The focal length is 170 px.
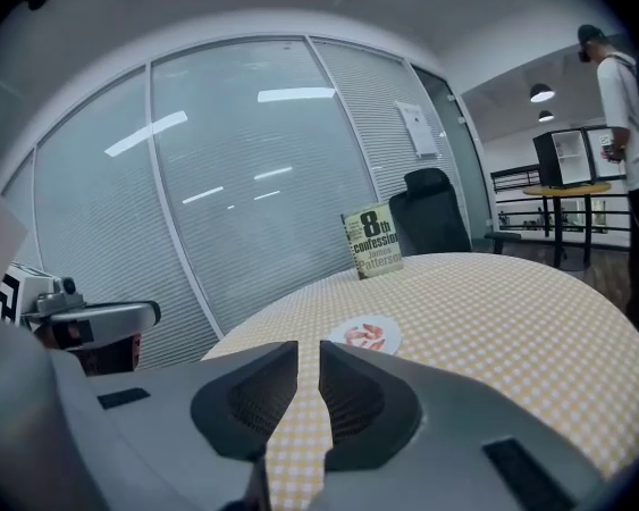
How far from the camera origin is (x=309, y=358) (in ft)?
1.075

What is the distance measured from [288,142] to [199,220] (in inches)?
23.54

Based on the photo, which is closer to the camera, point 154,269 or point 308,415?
point 308,415

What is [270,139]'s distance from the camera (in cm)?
76.2

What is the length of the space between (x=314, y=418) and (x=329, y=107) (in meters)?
1.323

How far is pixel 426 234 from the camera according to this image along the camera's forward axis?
0.990m

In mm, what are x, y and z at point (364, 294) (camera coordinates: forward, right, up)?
(519, 141, -121)

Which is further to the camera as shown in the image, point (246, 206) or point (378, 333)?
point (246, 206)

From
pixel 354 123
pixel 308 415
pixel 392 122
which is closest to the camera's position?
pixel 308 415

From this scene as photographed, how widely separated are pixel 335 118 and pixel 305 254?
83.9 centimetres

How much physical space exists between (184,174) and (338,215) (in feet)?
2.658

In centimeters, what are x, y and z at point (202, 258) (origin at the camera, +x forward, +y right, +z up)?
(69.6, -54.0, -1.2)

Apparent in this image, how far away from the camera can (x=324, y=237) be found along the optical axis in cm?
90.4

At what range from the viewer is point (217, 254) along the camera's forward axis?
72.0 cm

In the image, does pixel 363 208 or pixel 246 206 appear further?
pixel 246 206

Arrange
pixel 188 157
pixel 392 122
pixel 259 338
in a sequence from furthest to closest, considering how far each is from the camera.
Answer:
pixel 392 122, pixel 188 157, pixel 259 338

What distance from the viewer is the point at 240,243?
0.755 meters

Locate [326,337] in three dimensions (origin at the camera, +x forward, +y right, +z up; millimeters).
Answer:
(378, 17, -192)

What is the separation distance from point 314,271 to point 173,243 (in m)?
0.716

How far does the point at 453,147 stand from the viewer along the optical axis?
4.880ft

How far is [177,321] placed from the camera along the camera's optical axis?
0.655 metres

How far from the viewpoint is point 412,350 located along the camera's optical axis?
0.856 ft

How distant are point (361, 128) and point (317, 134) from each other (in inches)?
12.59
